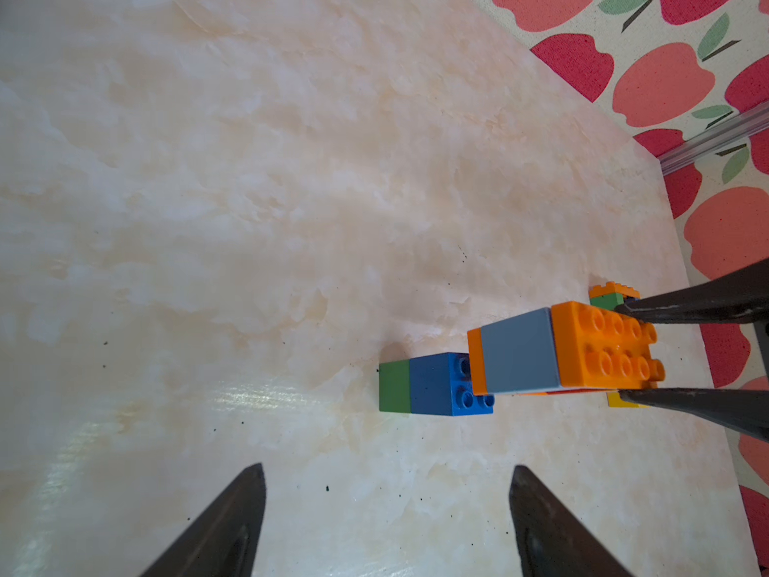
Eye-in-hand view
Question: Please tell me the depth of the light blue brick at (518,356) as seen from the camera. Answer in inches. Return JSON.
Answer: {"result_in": 6.0}

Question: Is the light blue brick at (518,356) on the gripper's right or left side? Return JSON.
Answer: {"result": "right"}

